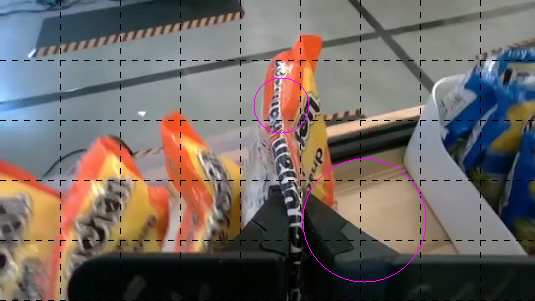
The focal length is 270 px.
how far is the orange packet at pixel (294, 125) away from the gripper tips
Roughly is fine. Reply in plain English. I'd put it at 0.03 meters.
